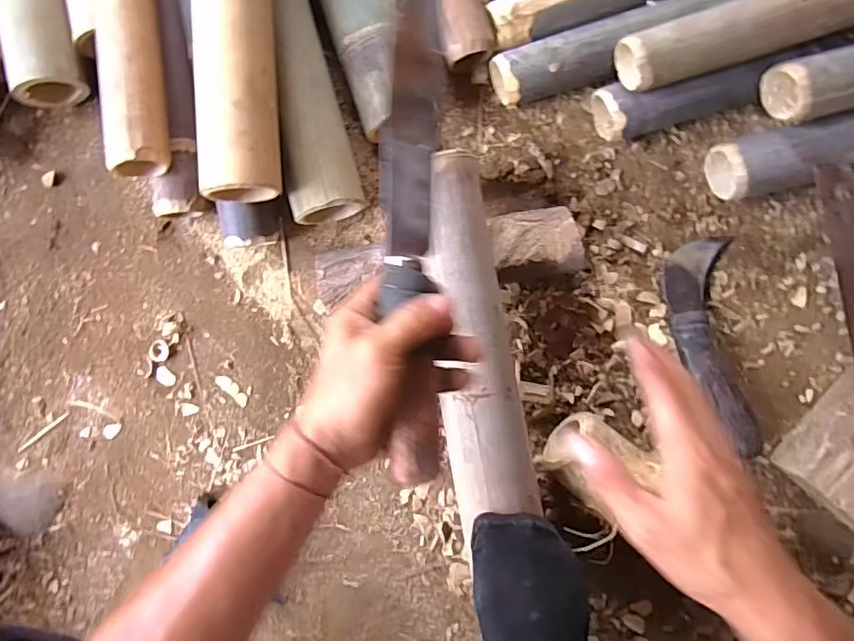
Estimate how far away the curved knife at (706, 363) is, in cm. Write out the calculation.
Edges: (706, 240), (744, 458)
Real span parallel to the image plane ≈ 22.9 cm
Apparent span = √((744 - 706)² + (458 - 240)²) = 221 px
Focal length ≈ 540 px
Depth = focal length × real span / apparent span = 540 × 22.9 / 221 = 56.0 cm
